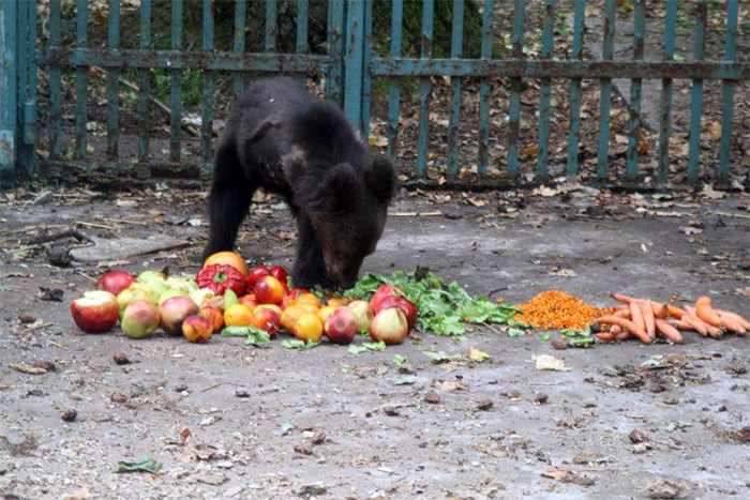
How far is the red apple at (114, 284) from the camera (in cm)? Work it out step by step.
Edge pixels: (97, 280), (136, 280)
Real span ≈ 22.4 cm
Span in pixels = 136 - 97 = 39 px
Focal length ≈ 1120 px
Distance = focal length · real span / span in pixels = 1120 · 22.4 / 39 = 643.3 cm
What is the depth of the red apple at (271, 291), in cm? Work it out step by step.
Edge pixels: (253, 290), (285, 290)
Real span ≈ 18.8 cm
Span in pixels = 285 - 253 = 32 px
Distance = focal length · real span / span in pixels = 1120 · 18.8 / 32 = 658.0 cm
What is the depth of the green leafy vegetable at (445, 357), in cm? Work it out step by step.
Edge pixels: (423, 353), (462, 356)
Real span ≈ 21.1 cm
Span in pixels = √((462 - 423)² + (356 - 353)²) = 39 px
Distance = focal length · real span / span in pixels = 1120 · 21.1 / 39 = 605.9 cm
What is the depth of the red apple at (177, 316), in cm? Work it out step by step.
Edge pixels: (190, 297), (162, 329)
Real span ≈ 22.9 cm
Span in pixels = √((190 - 162)² + (329 - 297)²) = 43 px
Distance = focal length · real span / span in pixels = 1120 · 22.9 / 43 = 596.5 cm
